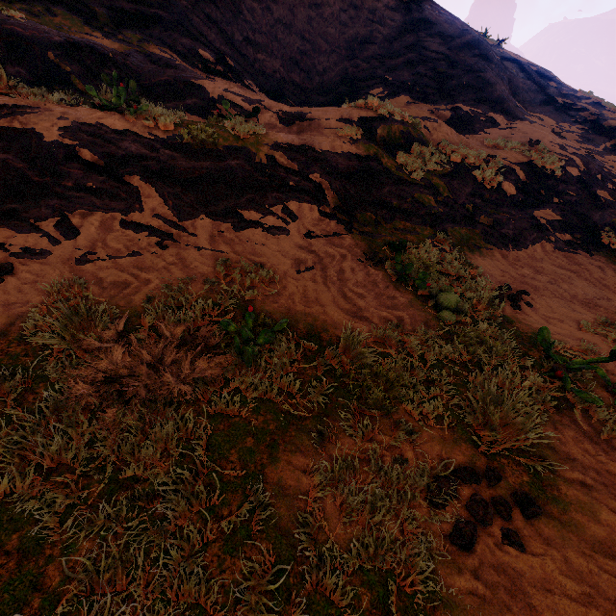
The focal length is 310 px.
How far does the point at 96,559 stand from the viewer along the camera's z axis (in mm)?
1599

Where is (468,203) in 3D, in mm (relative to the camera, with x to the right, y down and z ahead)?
(3721, -2425, 7152)

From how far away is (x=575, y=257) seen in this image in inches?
278

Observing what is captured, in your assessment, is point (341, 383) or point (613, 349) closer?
point (341, 383)

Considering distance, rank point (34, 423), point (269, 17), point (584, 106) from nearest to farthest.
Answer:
point (34, 423) → point (269, 17) → point (584, 106)

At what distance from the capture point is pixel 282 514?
1878mm

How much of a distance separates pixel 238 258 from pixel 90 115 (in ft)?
10.4

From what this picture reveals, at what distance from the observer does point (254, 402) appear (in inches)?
101

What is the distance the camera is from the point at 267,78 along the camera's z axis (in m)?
10.3

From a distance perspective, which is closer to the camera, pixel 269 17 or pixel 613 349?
pixel 613 349

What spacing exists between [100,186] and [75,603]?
14.4 ft

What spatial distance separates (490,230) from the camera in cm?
699

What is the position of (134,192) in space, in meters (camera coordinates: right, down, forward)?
(-2.41, -1.61, 4.28)

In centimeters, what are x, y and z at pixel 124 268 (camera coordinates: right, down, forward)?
(-216, -47, 364)

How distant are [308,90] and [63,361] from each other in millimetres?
12192

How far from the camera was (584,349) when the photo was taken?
3986mm

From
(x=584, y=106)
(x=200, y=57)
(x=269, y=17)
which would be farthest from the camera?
(x=584, y=106)

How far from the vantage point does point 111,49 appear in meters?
6.42

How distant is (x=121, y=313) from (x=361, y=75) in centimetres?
1290

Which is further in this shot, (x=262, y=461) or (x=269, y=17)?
(x=269, y=17)

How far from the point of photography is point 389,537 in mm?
1808

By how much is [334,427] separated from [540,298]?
4.76m

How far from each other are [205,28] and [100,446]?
11248mm
